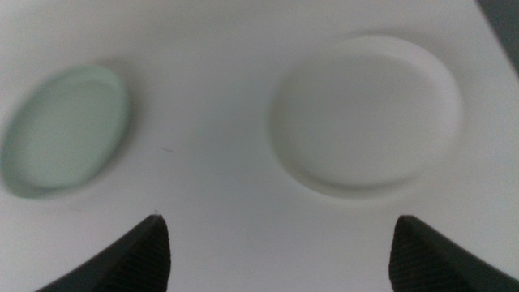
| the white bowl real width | 7.4 in |
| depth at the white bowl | 14.7 in |
